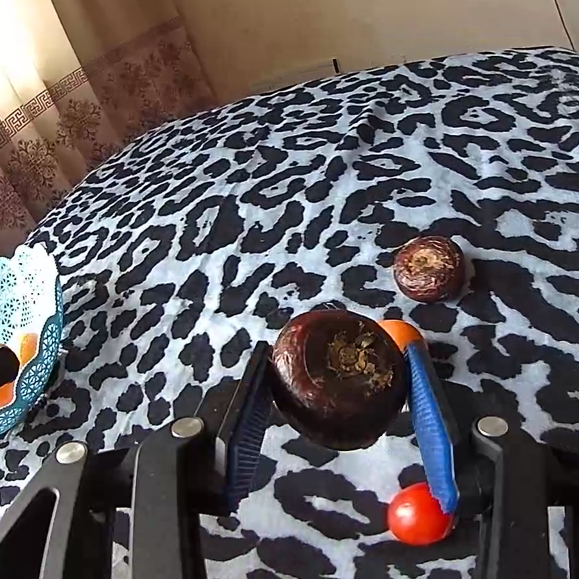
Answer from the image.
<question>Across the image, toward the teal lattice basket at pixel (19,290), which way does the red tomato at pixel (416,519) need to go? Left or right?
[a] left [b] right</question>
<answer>[a]</answer>
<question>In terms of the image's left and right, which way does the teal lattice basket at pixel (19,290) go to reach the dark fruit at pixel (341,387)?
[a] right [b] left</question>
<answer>[a]</answer>
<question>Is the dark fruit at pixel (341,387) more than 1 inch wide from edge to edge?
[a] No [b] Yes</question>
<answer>[b]</answer>
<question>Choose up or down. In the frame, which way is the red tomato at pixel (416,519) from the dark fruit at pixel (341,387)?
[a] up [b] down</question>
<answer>[b]</answer>
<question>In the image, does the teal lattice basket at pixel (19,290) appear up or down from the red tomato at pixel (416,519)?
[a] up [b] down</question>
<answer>[a]</answer>
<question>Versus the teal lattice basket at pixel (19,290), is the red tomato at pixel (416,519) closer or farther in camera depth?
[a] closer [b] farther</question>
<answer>[a]</answer>
